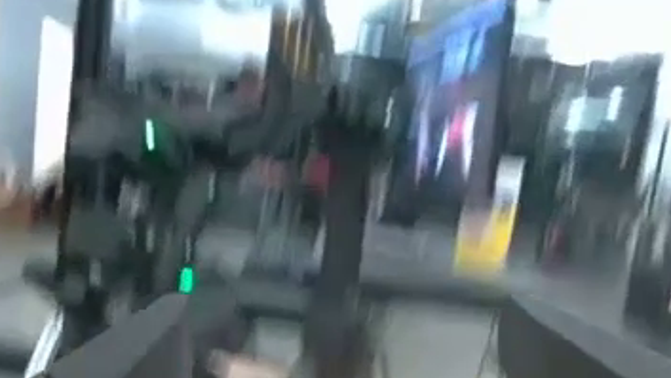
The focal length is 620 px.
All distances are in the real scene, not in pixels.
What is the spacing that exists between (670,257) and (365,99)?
14.599 feet

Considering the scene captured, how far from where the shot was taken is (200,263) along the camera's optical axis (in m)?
0.498

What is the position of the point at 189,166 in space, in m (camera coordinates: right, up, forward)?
(-0.118, 0.018, 0.487)

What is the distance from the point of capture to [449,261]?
133.5 cm

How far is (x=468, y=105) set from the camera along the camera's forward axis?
1.252 metres

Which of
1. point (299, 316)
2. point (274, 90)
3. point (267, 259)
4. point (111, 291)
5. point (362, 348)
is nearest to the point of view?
point (111, 291)

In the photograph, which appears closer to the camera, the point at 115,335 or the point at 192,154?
the point at 115,335

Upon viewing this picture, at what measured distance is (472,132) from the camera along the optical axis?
1.227 metres

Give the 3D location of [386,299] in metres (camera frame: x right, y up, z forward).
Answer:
(0.098, -0.216, 1.204)

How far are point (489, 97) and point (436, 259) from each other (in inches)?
14.66

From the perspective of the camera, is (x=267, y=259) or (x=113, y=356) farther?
(x=267, y=259)

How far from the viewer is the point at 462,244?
1311 millimetres

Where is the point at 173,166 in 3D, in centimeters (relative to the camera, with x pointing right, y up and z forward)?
(-12.6, 1.7, 47.1)

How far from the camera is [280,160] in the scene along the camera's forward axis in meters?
0.583

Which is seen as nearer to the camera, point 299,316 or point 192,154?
point 192,154

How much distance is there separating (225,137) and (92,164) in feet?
0.361

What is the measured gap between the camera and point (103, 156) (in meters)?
0.444

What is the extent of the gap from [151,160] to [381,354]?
0.497m

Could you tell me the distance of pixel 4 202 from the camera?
440.2 centimetres

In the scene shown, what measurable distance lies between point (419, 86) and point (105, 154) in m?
1.198

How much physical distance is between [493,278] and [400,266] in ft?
0.610

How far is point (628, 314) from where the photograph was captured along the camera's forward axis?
4484 mm

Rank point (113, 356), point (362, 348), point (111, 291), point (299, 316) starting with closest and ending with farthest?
point (113, 356), point (111, 291), point (362, 348), point (299, 316)
